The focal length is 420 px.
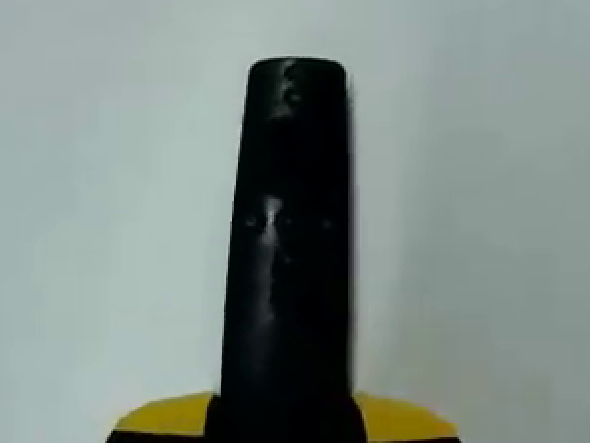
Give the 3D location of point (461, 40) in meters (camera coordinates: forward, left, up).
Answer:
(0.172, -0.078, 0.083)

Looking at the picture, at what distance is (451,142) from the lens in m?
0.156

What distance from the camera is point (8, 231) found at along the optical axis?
15.0cm

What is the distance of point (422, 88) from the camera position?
164 mm

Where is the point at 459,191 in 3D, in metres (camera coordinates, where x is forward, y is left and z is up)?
(0.150, -0.062, 0.010)

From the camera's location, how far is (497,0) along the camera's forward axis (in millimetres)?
181

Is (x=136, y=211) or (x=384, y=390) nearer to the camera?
(x=384, y=390)

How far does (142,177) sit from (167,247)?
0.101 ft

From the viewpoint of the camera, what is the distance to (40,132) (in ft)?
0.537

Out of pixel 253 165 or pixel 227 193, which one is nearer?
pixel 253 165

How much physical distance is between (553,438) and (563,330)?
0.042 m

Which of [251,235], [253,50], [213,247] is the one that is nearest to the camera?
[251,235]

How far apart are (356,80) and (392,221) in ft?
0.202

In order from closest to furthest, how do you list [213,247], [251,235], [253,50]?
1. [251,235]
2. [213,247]
3. [253,50]

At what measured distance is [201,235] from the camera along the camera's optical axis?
0.485ft

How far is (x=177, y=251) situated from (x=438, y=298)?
0.305ft

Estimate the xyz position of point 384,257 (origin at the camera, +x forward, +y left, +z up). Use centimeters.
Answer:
(14.4, -3.1, -1.3)

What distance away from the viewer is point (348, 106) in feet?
0.531

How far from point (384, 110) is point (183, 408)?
0.422 ft

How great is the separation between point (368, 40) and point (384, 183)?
0.069 meters

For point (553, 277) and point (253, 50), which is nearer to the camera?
point (553, 277)

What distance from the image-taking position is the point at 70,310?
0.140 meters

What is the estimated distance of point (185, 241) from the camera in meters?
0.147
